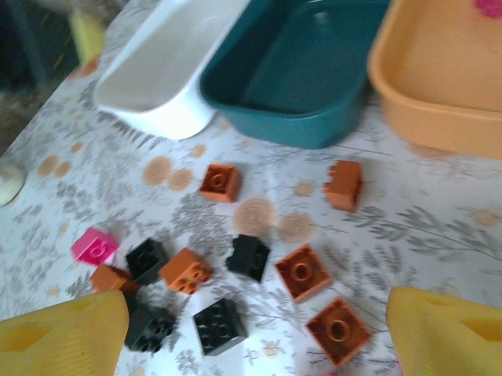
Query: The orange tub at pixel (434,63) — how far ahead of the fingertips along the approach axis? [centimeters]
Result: Approximately 23.8 cm.
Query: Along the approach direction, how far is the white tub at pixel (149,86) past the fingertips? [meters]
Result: Something like 0.388 m.
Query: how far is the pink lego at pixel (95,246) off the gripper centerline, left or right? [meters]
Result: About 0.163 m left, I think.
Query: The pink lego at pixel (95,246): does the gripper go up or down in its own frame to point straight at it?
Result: Go down.
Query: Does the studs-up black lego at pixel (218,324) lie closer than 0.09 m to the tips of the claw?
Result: no
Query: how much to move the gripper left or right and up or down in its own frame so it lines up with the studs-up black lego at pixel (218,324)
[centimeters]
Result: It's 2.7 cm left and 12.1 cm down.
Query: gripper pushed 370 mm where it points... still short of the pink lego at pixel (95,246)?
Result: no
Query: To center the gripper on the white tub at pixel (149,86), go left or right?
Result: Left, I think.
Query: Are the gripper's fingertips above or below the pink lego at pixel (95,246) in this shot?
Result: The gripper's fingertips appear below the pink lego at pixel (95,246) in the shot.
